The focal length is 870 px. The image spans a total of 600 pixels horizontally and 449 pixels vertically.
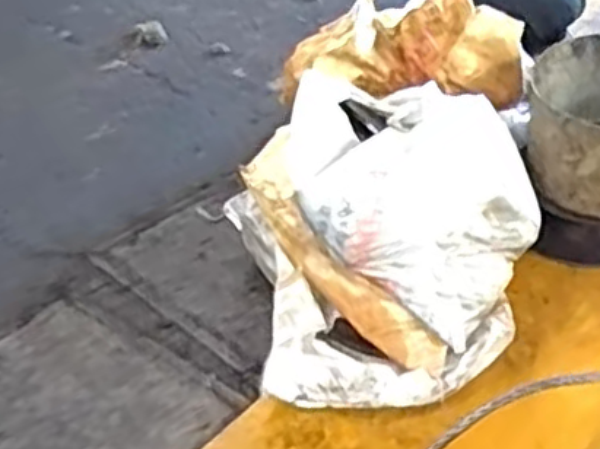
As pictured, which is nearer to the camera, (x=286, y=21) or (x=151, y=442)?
(x=151, y=442)

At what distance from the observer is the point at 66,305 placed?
140.0 cm

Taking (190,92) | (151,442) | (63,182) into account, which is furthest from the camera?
(190,92)

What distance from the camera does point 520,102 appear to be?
1.497 metres

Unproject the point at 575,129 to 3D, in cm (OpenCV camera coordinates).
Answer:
(42.3, -14.8, 128.9)

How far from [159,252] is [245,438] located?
410 mm

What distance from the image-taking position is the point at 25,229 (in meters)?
1.542

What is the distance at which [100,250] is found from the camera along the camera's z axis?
150.2 centimetres

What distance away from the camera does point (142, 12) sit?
6.925 feet

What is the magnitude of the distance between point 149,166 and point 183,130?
5.11 inches

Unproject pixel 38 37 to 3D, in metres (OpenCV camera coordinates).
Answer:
(-0.540, -0.399, 1.985)

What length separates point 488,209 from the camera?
130.8 centimetres

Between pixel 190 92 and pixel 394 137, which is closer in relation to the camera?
pixel 394 137

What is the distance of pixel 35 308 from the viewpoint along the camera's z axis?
1394mm

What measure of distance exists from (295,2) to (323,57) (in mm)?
826

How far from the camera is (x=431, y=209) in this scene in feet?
4.161

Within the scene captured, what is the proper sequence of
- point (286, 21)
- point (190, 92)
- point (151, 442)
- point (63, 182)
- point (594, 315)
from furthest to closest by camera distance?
point (286, 21)
point (190, 92)
point (63, 182)
point (594, 315)
point (151, 442)

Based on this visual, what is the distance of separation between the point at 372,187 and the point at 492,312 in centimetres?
27.0

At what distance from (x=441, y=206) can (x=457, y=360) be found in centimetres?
22.9

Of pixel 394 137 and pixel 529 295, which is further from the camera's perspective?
pixel 529 295

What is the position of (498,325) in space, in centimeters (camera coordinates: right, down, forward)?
(29.9, 15.5, 129.1)

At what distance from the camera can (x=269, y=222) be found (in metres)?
1.339

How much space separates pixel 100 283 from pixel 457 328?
1.857 ft
